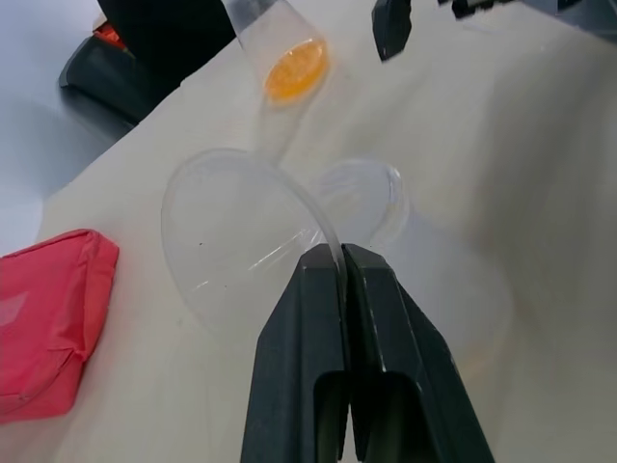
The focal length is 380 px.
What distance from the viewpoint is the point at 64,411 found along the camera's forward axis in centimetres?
38.6

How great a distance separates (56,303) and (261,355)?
0.441 meters

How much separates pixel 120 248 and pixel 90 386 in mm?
194

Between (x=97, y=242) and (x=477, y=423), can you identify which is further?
(x=97, y=242)

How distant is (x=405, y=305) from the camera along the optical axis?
7.0 centimetres

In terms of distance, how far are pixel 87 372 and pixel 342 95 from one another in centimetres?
41.0

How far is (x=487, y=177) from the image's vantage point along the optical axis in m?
0.276

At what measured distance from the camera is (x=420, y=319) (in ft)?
0.223

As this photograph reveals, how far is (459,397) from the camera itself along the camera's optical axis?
0.058m

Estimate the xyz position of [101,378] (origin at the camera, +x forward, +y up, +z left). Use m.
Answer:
(0.393, -0.151, 0.214)

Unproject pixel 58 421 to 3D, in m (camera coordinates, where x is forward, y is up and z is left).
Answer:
(0.390, -0.195, 0.257)

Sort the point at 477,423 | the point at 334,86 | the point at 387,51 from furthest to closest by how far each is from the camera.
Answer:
the point at 334,86
the point at 387,51
the point at 477,423

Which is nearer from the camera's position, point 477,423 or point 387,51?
point 477,423

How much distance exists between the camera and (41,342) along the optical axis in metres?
0.378

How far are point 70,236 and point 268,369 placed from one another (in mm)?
517

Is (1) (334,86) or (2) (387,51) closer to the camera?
(2) (387,51)

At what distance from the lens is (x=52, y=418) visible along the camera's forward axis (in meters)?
0.398

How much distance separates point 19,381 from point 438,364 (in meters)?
0.430

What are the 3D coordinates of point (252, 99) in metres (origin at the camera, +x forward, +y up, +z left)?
(0.517, 0.181, 0.075)

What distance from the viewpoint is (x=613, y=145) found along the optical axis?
239mm

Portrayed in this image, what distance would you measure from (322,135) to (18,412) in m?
0.405

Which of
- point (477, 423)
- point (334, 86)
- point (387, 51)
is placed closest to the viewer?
point (477, 423)

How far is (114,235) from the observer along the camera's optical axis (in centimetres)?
55.6
